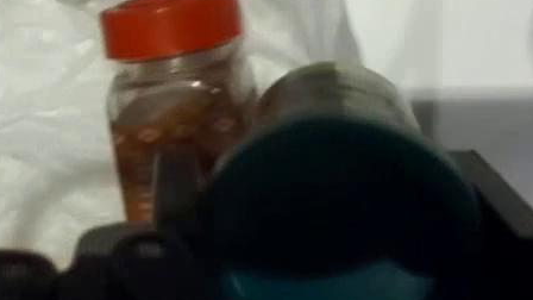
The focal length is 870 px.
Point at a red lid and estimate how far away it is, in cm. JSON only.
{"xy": [175, 22], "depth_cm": 25.8}
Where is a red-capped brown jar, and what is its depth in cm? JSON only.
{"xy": [181, 91], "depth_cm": 26.1}
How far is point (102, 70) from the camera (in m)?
0.307
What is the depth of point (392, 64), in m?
0.286
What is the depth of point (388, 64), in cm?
28.6
